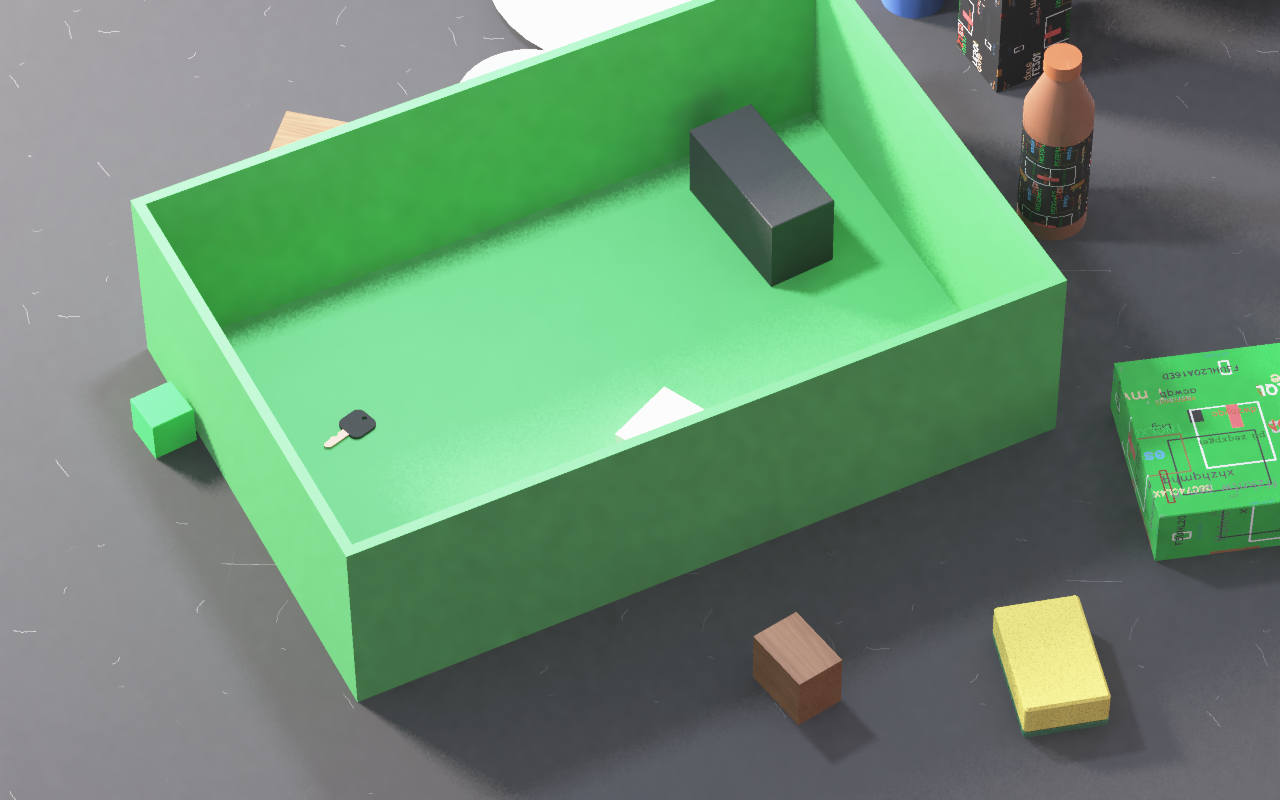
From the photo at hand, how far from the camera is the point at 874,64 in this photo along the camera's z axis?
4163mm

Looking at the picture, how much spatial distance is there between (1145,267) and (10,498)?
3.033ft

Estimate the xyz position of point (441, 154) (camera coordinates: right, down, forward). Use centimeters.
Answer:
(-15.7, -19.4, 415.5)

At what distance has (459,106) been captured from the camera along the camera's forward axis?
412.6 cm

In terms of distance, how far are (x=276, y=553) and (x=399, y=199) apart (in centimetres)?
33.4

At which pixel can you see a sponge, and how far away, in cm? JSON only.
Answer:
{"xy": [1051, 666], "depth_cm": 390.2}

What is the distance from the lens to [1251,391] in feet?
13.309

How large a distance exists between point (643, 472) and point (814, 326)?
328mm

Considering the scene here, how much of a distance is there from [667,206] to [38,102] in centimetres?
53.6

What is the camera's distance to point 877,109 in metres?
4.191

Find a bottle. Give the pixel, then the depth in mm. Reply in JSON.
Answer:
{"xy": [1056, 148], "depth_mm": 4156}

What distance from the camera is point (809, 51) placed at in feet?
14.032

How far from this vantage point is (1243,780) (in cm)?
387.3

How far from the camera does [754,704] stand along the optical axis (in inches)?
154.47

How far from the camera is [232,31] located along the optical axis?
4.402 meters

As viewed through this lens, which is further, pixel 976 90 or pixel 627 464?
pixel 976 90

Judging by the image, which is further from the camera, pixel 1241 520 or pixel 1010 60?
pixel 1010 60

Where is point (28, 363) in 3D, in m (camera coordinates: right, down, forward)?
(-0.484, -0.029, 4.156)
